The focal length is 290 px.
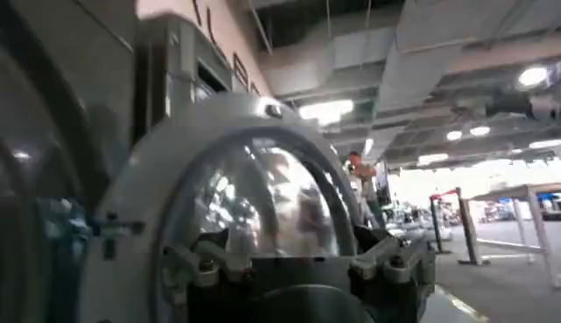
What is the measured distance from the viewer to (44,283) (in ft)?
0.881

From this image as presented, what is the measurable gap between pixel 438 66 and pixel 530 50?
2.230 metres

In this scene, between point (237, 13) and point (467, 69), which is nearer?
point (237, 13)

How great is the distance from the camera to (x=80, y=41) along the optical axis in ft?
1.050

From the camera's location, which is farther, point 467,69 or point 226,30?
point 467,69

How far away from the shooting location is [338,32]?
5.101 metres

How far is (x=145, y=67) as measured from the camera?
1.686ft

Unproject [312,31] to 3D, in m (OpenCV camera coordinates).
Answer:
(0.563, -2.415, 5.204)

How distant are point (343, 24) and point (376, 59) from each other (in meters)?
1.144

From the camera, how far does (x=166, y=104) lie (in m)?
0.498

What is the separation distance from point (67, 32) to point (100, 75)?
0.054 meters

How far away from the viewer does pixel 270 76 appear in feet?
18.018

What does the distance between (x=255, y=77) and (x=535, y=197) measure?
3940 millimetres

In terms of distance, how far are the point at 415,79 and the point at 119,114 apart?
21.631 feet

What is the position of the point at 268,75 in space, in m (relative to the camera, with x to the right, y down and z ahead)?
(-0.237, -1.680, 5.452)

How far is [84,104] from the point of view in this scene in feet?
1.039

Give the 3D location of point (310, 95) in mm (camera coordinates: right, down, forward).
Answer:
(684, -1621, 6722)

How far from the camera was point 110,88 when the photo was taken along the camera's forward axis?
35.9cm

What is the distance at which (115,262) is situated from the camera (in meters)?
0.298

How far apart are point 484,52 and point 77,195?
25.571ft

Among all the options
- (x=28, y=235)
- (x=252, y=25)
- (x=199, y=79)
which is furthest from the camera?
(x=252, y=25)

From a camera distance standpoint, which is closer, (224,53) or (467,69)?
(224,53)

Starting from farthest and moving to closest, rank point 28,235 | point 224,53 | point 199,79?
point 224,53 → point 199,79 → point 28,235
